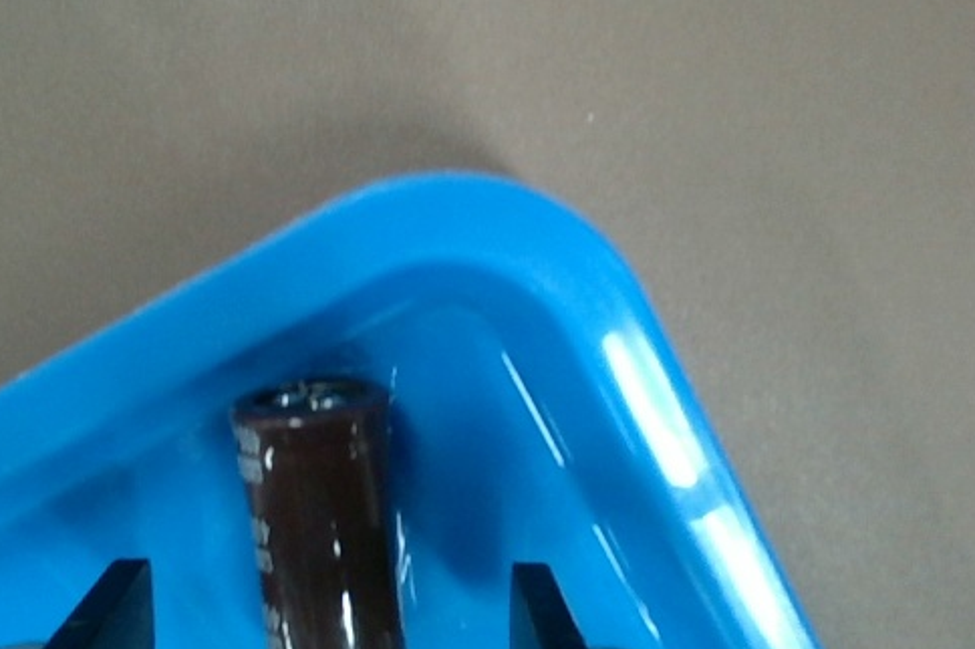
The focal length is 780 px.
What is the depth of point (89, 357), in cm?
13.4
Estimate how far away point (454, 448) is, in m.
0.159
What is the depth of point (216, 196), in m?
0.155
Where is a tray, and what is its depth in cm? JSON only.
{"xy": [635, 353], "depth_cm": 12.4}
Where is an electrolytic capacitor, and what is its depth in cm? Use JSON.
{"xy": [325, 577], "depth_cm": 13.3}
